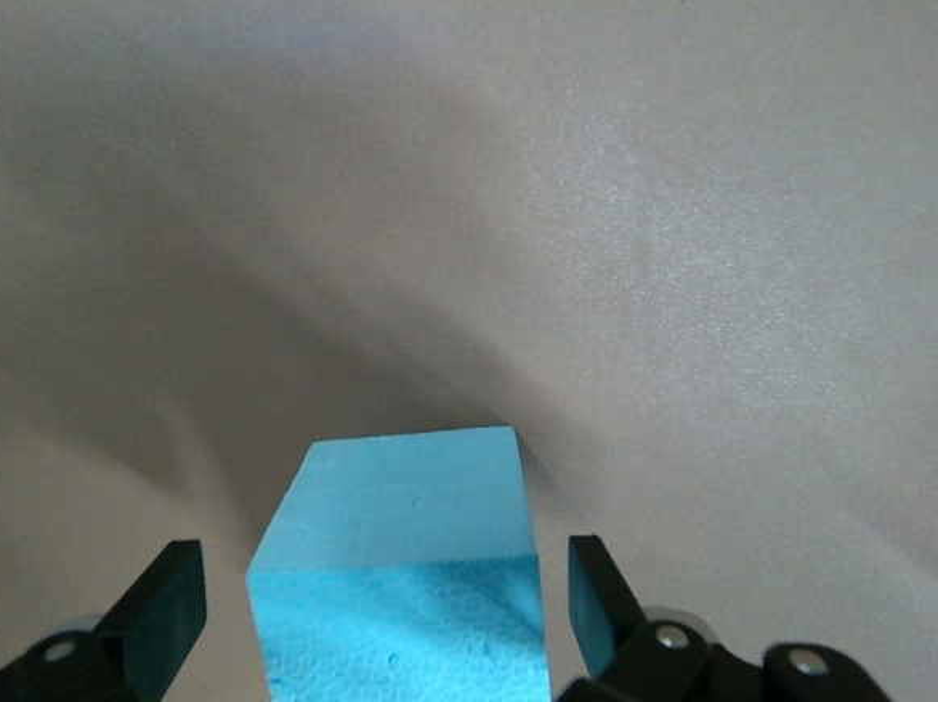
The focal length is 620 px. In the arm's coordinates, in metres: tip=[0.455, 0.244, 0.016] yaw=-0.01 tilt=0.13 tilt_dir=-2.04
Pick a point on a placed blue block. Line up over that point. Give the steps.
Placed blue block: at (395, 572)
Where the gripper would land: (387, 545)
Gap right in the picture ≈ 0.007 m
Gap up in the picture ≈ 0.020 m (as if seen from straight overhead; perspective puts the point's pixel below the landing spot)
Picture right, in the arm's axes = (cos(yaw), sin(yaw)) = (cos(-0.01), sin(-0.01)) = (1.000, -0.010)
Picture up, in the arm's axes = (-sin(yaw), cos(yaw)) = (0.010, 1.000)
Move = gap right × picture right + gap up × picture up = 0.007 × (1.000, -0.010) + 0.020 × (0.010, 1.000) = (0.007, 0.020) m
Target = tip + move = (0.455, 0.244) + (0.007, 0.020) = (0.462, 0.264) m
Distance to move = √(0.007² + 0.020²) = 0.021 m
Lined up before the move (within 0.02 m)? 0.021 ≥ 0.02, so no
